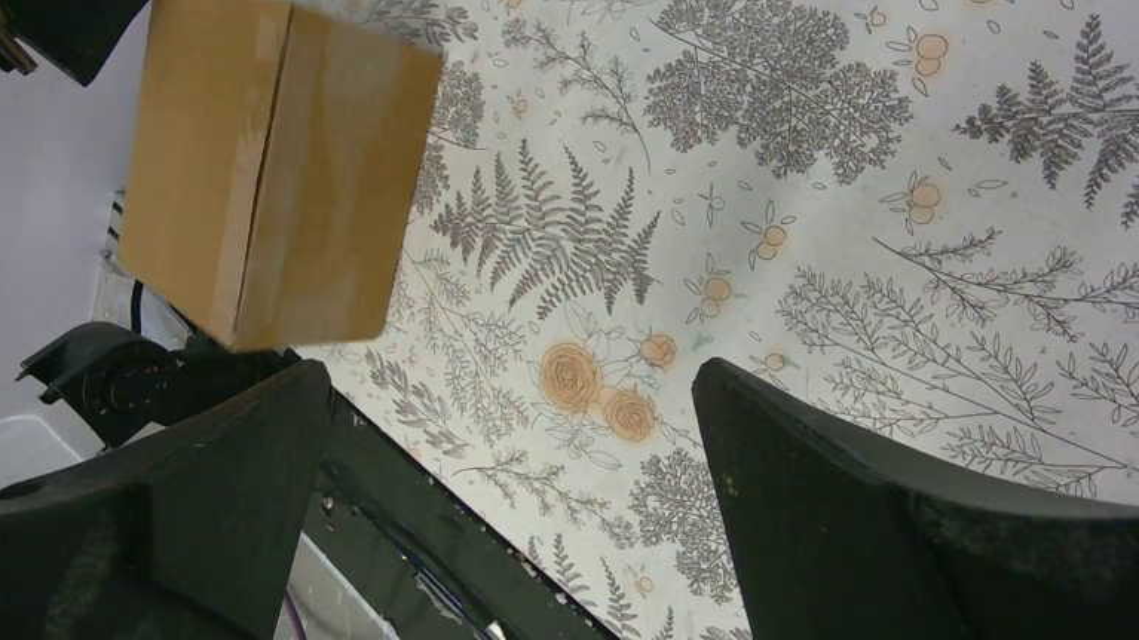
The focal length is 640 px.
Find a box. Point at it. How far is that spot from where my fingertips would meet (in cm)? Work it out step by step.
Where the fingertips would meet: pixel (511, 370), depth ≈ 14.9 cm
Box: pixel (288, 97), depth ≈ 33.3 cm
Forward = object depth − fingertip depth = 33.3 − 14.9 = 18.4 cm
Right of the fingertips ≈ -11.7 cm
Down from the fingertips ≈ -11.9 cm
Distance = √(forward² + right² + down²) = √(18.4² + (-11.7)² + (-11.9)²) = 24.8 cm
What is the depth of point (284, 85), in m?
0.33
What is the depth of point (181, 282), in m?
0.39
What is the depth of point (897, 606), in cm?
7.1
